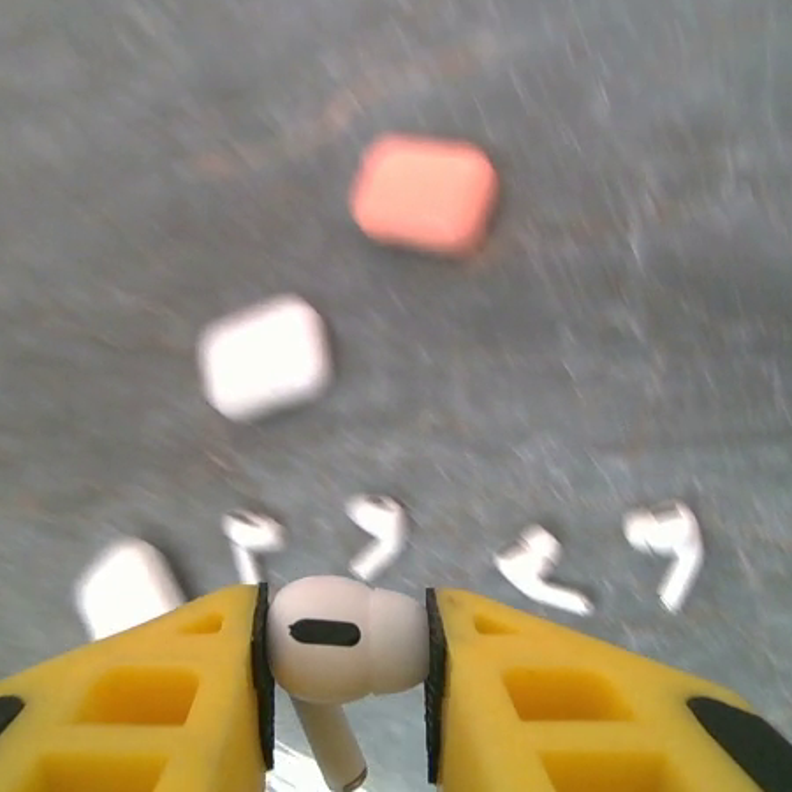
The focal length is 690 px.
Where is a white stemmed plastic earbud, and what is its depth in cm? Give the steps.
Pixel: (664, 528)
Endpoints: (650, 509), (692, 584)
Size in the image = sqrt((692 - 650)**2 + (584 - 509)**2) = 86 px
Actual size ~ 2.7 cm
Depth = focal length * actual size / size in the image = 690 * 2.7 / 86 = 21.7 cm
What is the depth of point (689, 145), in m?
0.263
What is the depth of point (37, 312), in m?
0.404
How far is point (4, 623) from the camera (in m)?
0.351
